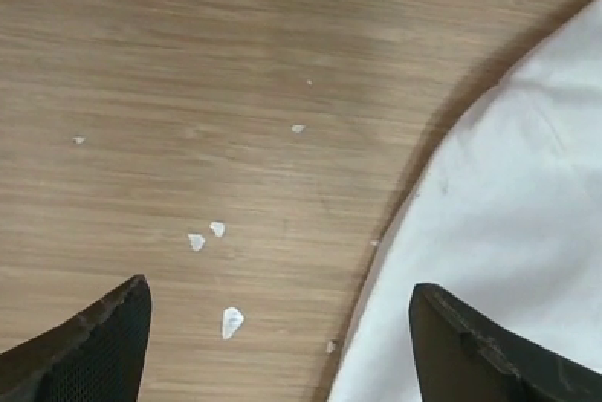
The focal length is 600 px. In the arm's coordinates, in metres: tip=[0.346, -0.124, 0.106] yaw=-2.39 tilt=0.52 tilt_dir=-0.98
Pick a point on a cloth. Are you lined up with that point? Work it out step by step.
Cloth: at (599, 207)
Spot straight below the gripper: (264, 180)
Error right in the image ~ 0.131 m
Error up in the image ~ -0.009 m
Image right, in the arm's axes = (cos(yaw), sin(yaw)) = (cos(-2.39), sin(-2.39)) = (-0.731, -0.683)
Image up, in the arm's axes = (-sin(yaw), cos(yaw)) = (0.683, -0.731)
Move = error right * image right + error up * image up = 0.131 * (-0.731, -0.683) + (-0.009) * (0.683, -0.731) = (-0.102, -0.083) m
Target = tip + move = (0.346, -0.124) + (-0.102, -0.083) = (0.244, -0.207) m
Distance to move = sqrt((-0.102)**2 + (-0.083)**2) = 0.132 m
Lined up (within 0.02 m)? 0.132 >= 0.02, so no
